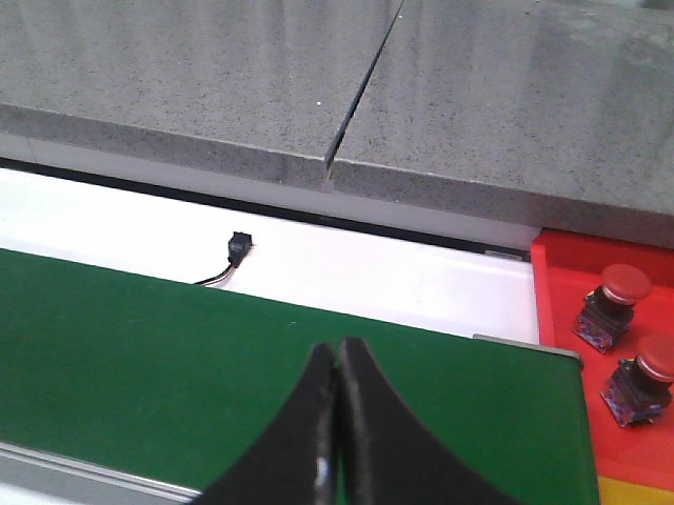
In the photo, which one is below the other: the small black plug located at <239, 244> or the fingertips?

the fingertips

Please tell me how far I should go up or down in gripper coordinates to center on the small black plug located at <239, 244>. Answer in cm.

down by 12.0 cm

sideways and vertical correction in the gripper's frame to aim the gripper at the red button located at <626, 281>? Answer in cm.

right by 23.1 cm / down by 10.8 cm

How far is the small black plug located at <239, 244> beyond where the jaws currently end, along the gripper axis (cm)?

39.9 cm

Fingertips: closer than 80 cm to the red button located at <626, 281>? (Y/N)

Y

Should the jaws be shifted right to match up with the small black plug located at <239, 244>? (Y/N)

N

